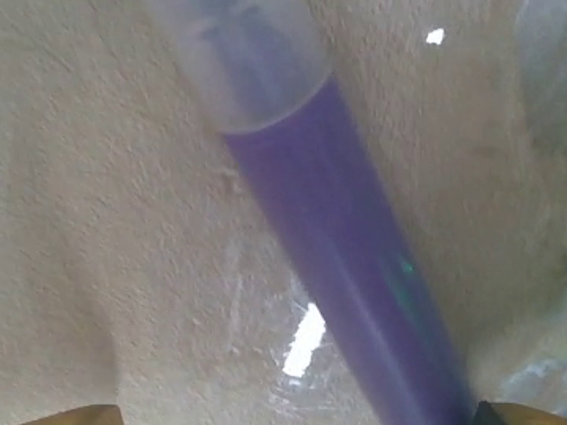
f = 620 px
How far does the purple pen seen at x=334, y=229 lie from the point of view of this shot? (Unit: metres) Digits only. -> 0.083
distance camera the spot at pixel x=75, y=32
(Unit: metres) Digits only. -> 0.073
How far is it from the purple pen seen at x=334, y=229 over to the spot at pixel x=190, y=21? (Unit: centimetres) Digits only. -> 3.2
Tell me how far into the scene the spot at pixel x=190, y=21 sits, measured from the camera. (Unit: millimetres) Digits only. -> 73
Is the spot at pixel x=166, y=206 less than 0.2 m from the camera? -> yep
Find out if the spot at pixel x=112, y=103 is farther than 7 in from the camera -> nope
